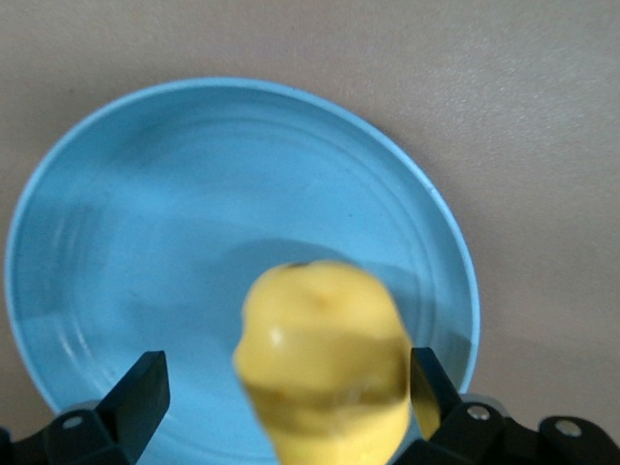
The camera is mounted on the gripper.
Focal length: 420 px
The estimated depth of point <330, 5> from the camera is 16 cm.
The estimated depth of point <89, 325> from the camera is 20 cm.
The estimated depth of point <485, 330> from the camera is 19 cm.
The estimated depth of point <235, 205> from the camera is 18 cm.
